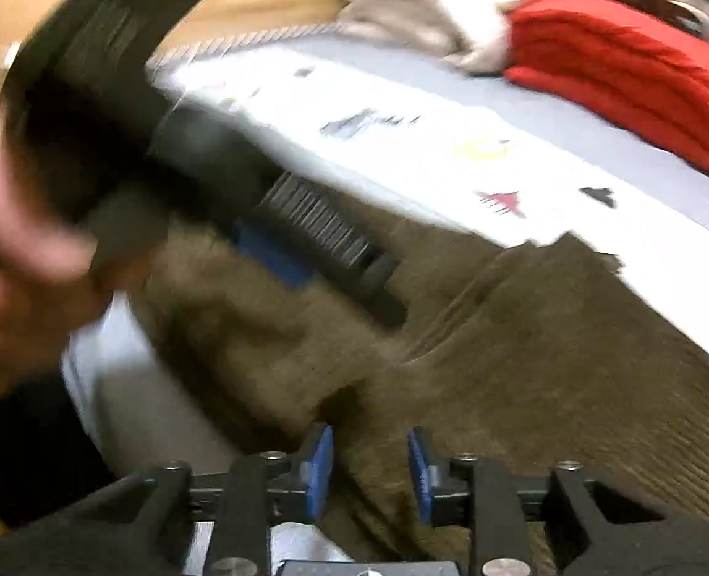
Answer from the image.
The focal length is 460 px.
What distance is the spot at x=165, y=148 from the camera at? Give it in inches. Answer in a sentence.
From the viewpoint of this photo, the spot at x=165, y=148 is 4.7 inches away.
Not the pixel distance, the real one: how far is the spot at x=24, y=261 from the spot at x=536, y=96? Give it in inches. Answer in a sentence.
The segment joining the spot at x=24, y=261 and the spot at x=536, y=96 has a length of 35.9 inches.
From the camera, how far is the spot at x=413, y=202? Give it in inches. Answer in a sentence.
From where the picture was taken, the spot at x=413, y=202 is about 16.7 inches away.
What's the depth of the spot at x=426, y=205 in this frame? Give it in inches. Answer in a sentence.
Relative to the camera, the spot at x=426, y=205 sits at a depth of 16.6 inches.
